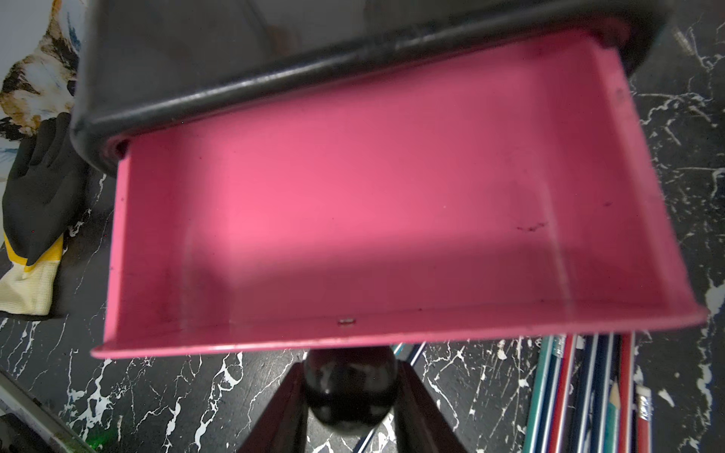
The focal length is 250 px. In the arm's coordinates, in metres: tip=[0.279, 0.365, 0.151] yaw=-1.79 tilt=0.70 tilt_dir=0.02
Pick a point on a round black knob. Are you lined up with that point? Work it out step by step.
Round black knob: pixel (351, 378)
Going straight down, the gripper lands at: (353, 374)
Gap right in the picture ≈ 0.004 m
Gap up in the picture ≈ 0.005 m
Picture right, in the arm's axes = (cos(yaw), sin(yaw)) = (cos(-1.79), sin(-1.79)) = (-0.217, -0.976)
Picture up, in the arm's axes = (-sin(yaw), cos(yaw)) = (0.976, -0.217)
Move = gap right * picture right + gap up * picture up = 0.004 * (-0.217, -0.976) + 0.005 * (0.976, -0.217) = (0.004, -0.005) m
Goal = tip + move = (0.279, 0.365) + (0.004, -0.005) = (0.283, 0.360) m
Distance to move = sqrt(0.004^2 + (-0.005)^2) = 0.006 m
Lined up (within 0.02 m)? 0.006 < 0.02, so yes
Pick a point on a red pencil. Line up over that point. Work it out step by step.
Red pencil: pixel (570, 346)
Going straight down, the gripper lands at: (353, 374)
Gap right in the picture ≈ 0.142 m
Gap up in the picture ≈ -0.010 m (measured parallel to the ground, though from here the point appears above the landing spot)
Picture right, in the arm's axes = (cos(yaw), sin(yaw)) = (cos(-1.79), sin(-1.79)) = (-0.217, -0.976)
Picture up, in the arm's axes = (-sin(yaw), cos(yaw)) = (0.976, -0.217)
Move = gap right * picture right + gap up * picture up = 0.142 * (-0.217, -0.976) + (-0.010) * (0.976, -0.217) = (-0.041, -0.136) m
Goal = tip + move = (0.279, 0.365) + (-0.041, -0.136) = (0.238, 0.229) m
Distance to move = sqrt((-0.041)^2 + (-0.136)^2) = 0.142 m
Lined up before the move (within 0.02 m)? 0.142 >= 0.02, so no
